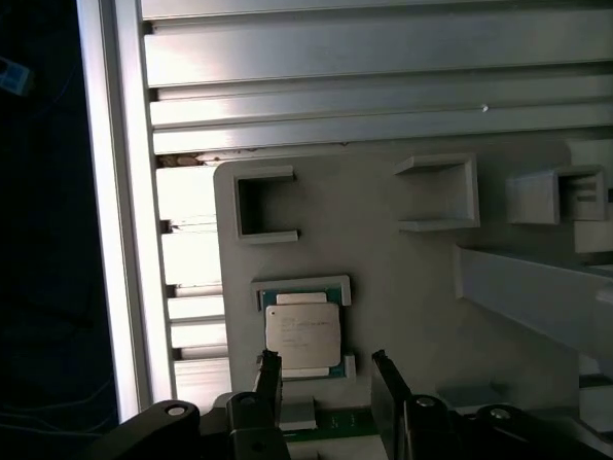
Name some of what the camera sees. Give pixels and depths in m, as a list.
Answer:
- grey fixture plate [411,289]: 0.249 m
- cpu [302,335]: 0.233 m

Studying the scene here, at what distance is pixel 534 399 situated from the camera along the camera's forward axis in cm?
25.4

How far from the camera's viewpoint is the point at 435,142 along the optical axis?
0.25m

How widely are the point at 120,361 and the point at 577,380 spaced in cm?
28.8

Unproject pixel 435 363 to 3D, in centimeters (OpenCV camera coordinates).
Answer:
(8.0, 8.3, 25.1)

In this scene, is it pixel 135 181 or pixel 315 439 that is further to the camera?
pixel 135 181

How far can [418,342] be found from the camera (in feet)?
0.82

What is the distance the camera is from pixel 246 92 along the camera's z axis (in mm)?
248

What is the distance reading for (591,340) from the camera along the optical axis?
0.14 m

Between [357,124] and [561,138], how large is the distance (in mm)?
128

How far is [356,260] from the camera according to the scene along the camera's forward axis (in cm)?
24.7

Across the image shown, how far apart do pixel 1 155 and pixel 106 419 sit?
760 mm

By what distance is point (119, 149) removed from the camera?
246 millimetres

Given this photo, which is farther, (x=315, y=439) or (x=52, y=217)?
(x=52, y=217)

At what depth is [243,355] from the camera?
248 millimetres

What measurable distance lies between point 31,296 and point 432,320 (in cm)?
117.2

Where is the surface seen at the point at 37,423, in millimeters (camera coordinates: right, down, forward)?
(-744, 535, 1105)

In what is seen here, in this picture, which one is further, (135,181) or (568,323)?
(135,181)
